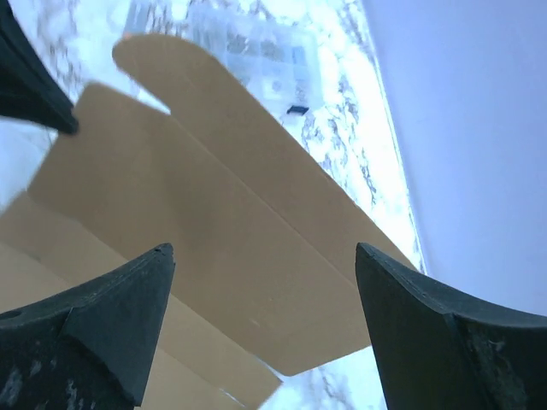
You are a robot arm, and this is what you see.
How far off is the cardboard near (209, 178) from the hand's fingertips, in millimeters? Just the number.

147

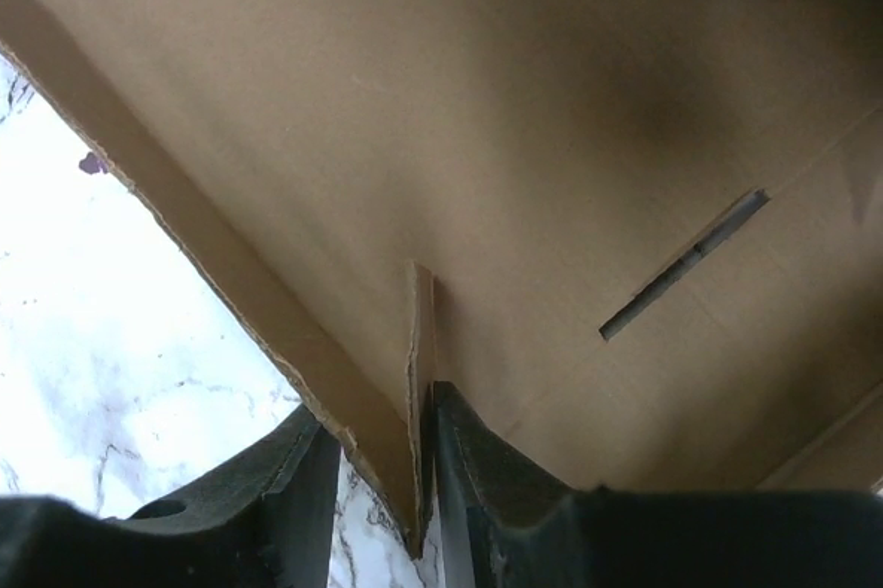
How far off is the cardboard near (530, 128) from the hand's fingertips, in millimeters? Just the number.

83

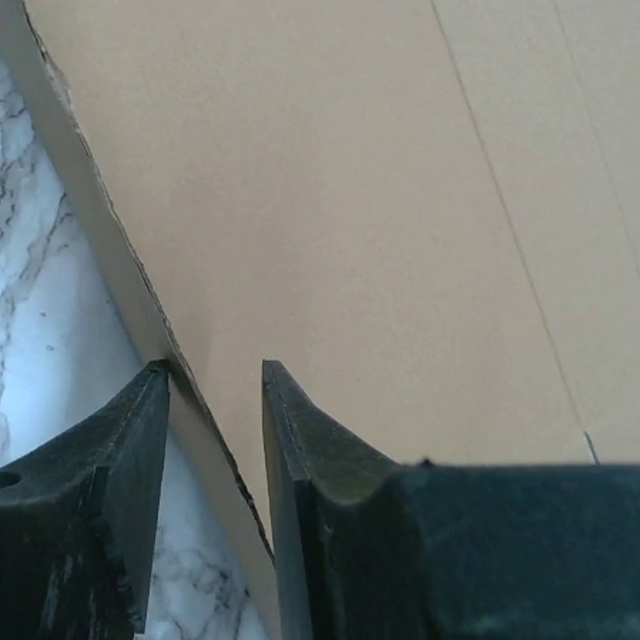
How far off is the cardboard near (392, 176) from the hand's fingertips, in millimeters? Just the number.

129

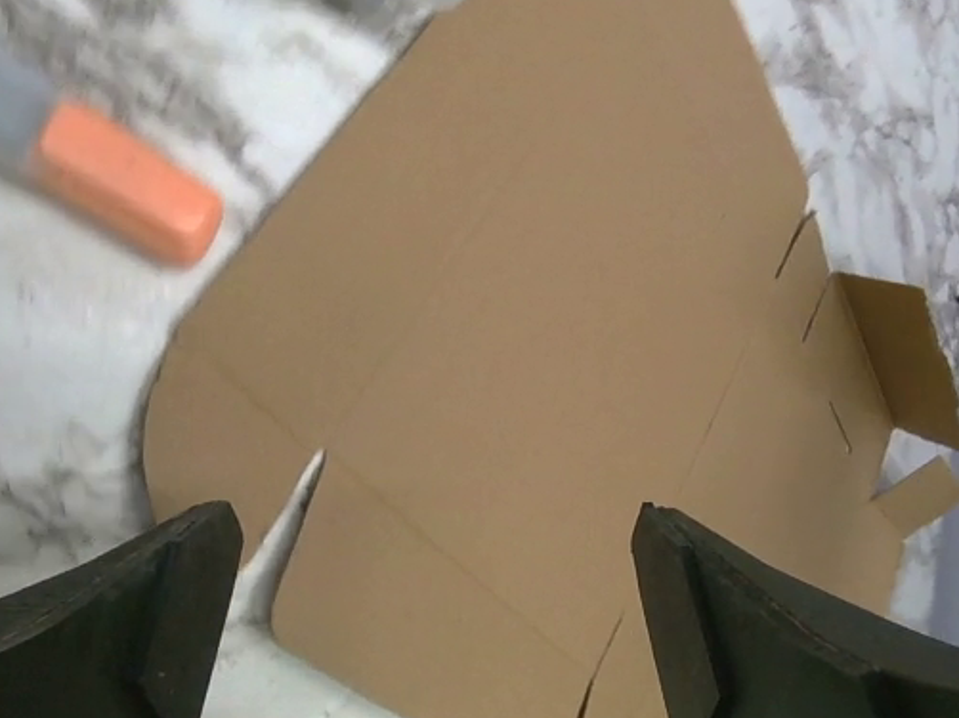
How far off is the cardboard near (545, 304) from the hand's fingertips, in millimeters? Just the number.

174

